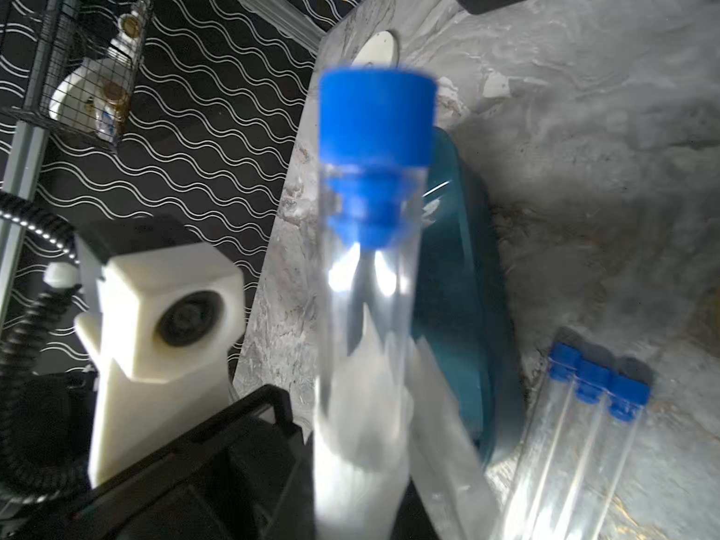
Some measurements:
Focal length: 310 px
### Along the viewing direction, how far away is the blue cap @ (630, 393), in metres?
Roughly 0.158m

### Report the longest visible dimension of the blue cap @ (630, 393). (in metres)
Roughly 0.020m

